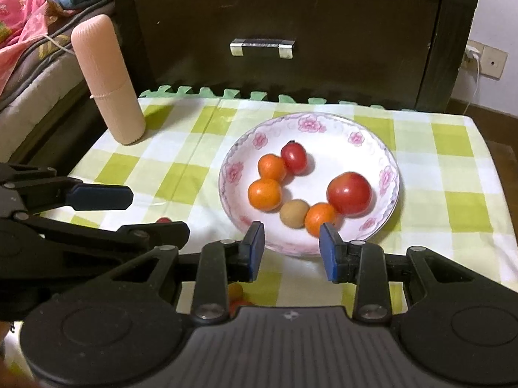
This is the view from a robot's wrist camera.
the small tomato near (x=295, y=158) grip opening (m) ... 0.026
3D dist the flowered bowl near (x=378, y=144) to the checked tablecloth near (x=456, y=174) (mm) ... 112
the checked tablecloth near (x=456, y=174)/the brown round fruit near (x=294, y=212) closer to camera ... brown round fruit
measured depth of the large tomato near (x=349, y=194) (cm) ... 24.8
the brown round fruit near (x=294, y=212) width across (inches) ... 0.9
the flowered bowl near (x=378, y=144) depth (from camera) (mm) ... 301
